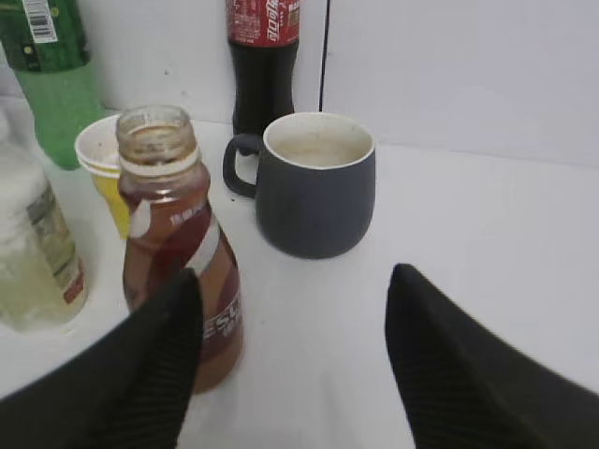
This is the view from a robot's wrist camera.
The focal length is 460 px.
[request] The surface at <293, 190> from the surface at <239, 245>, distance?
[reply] approx. 75 millimetres
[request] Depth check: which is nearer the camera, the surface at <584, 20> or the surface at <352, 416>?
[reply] the surface at <352, 416>
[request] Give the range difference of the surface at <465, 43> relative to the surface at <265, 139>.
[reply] approx. 88 millimetres
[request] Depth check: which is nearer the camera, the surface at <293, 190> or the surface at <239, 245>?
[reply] the surface at <293, 190>
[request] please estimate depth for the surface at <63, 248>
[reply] approx. 264 millimetres
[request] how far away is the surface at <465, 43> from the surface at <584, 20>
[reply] approx. 91 millimetres
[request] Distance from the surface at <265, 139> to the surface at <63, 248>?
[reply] approx. 139 millimetres
